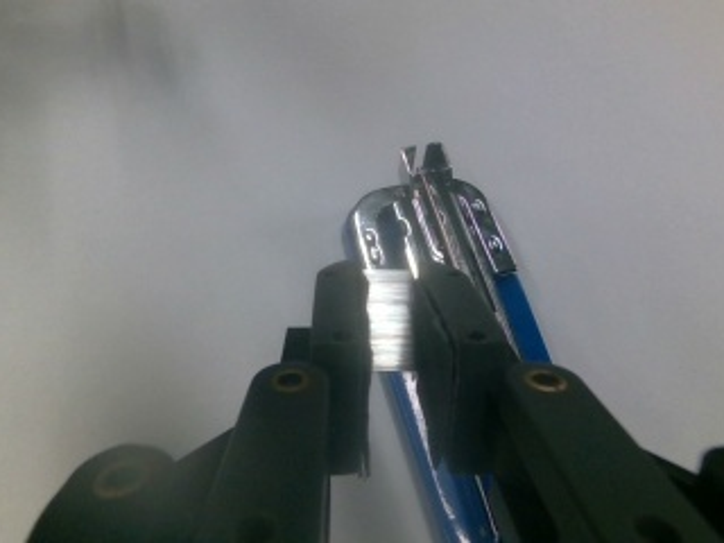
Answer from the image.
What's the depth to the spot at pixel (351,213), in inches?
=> 7.5 in
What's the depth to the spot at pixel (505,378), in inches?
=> 2.8 in
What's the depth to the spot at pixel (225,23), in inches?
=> 11.0 in
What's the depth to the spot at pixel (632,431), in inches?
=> 6.3 in
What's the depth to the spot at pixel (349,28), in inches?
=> 10.9 in
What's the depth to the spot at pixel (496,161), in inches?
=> 8.7 in
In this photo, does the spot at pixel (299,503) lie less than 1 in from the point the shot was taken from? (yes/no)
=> no
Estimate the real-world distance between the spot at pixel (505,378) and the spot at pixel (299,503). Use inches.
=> 1.4 in
